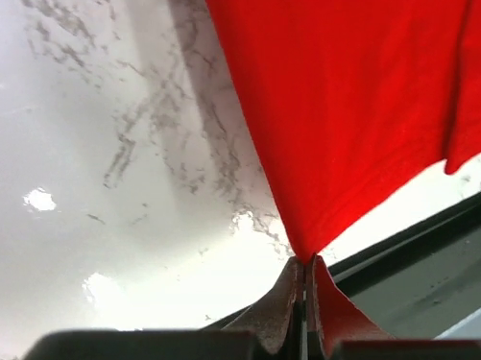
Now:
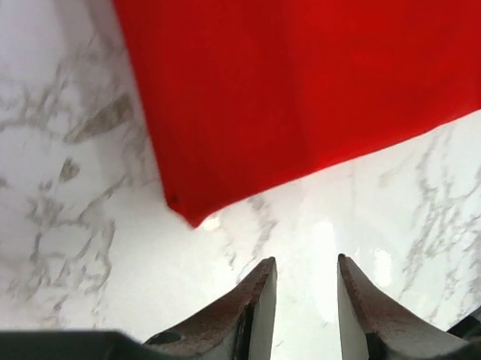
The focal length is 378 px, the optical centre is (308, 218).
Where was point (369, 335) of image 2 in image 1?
on the gripper
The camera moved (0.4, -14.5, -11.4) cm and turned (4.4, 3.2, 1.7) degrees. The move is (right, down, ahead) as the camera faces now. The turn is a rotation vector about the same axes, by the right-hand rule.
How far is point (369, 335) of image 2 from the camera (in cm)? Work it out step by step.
In image 1: it moves with the camera, so can't triangulate
Estimated depth ~ 7.6 cm
